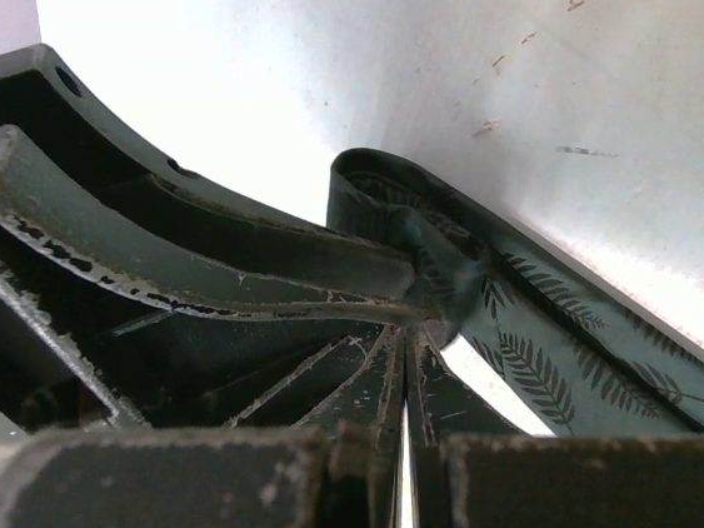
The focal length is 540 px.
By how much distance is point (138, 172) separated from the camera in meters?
0.137

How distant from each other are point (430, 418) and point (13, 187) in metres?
0.072

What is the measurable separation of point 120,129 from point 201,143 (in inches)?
6.28

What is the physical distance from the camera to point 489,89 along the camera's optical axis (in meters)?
0.160

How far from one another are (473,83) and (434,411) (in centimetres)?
11.4

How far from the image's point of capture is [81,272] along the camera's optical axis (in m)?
0.097

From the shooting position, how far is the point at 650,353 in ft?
0.477

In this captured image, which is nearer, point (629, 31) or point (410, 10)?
point (629, 31)

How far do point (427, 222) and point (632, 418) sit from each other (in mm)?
86

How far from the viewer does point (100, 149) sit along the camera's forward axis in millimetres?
132

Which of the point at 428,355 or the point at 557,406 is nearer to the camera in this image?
the point at 428,355

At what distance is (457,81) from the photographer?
168 millimetres

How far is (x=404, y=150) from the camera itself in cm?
19.4

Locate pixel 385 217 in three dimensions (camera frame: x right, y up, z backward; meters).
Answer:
(0.012, 0.016, -0.180)

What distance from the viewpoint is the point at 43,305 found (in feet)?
0.326

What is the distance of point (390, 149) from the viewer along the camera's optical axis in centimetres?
19.8

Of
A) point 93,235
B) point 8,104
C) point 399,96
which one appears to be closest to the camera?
point 93,235

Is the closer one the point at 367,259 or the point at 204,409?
the point at 204,409

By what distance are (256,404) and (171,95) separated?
217mm

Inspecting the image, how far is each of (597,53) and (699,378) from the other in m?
0.092

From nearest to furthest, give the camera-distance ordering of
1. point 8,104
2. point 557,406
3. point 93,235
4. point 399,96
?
point 93,235, point 8,104, point 557,406, point 399,96

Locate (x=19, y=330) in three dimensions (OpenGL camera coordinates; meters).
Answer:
(-0.063, -0.013, -0.108)

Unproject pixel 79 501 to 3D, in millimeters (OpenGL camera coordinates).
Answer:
(-16, -14, -33)
